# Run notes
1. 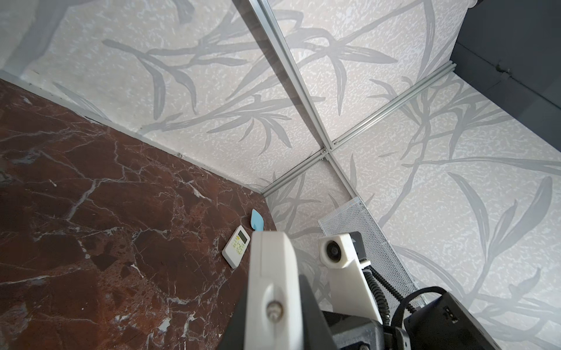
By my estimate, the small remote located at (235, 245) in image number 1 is 54.3 centimeters from the camera.
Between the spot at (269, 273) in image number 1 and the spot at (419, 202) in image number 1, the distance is 84.9 centimeters.
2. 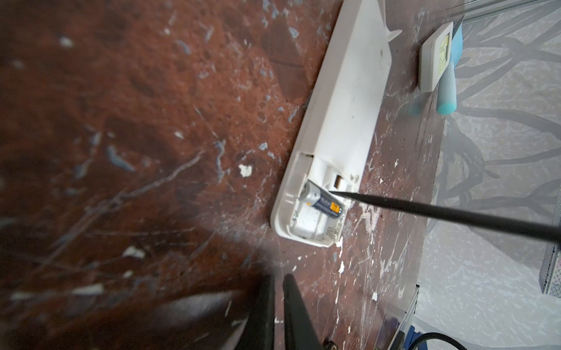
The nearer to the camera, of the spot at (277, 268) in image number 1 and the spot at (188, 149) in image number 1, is the spot at (277, 268) in image number 1.
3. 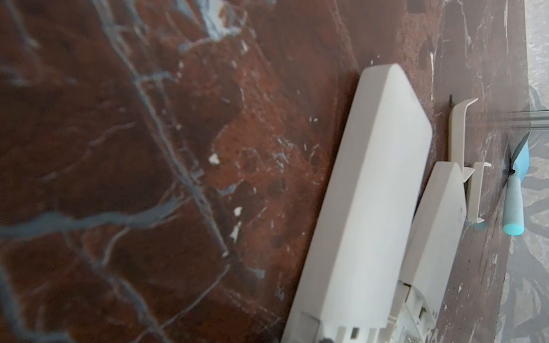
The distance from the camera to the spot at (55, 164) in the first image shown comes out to 29.8 centimeters.
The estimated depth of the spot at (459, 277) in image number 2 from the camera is 52.8 centimeters.
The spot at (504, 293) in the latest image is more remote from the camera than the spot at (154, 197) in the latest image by 51.5 centimeters.
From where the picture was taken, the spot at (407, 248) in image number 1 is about 70.6 centimeters away.
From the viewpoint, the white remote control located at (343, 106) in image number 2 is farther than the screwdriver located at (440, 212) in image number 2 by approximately 3.0 centimeters.
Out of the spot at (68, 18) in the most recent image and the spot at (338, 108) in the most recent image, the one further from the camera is the spot at (338, 108) in the most recent image.
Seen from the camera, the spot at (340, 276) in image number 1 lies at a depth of 21.5 centimeters.
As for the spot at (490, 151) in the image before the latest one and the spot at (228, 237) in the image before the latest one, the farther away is the spot at (490, 151) in the image before the latest one.
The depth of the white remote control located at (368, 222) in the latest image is 10.4 centimeters.
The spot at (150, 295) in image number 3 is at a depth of 6.7 centimeters.
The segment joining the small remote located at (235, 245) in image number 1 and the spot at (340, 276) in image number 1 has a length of 38.6 centimeters.
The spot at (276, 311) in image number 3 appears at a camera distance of 9.5 centimeters.
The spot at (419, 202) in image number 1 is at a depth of 73.1 centimeters.
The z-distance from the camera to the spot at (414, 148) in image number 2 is 29.6 centimeters.
